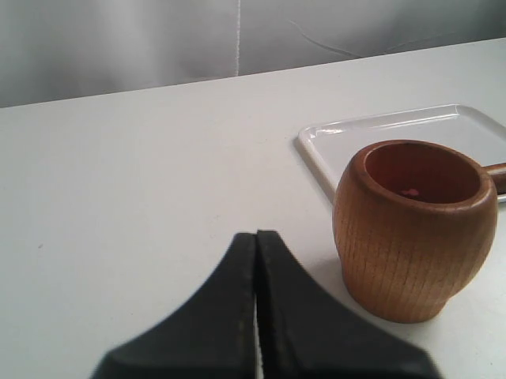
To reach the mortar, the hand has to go right.
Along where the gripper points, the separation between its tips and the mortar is 0.09 m.
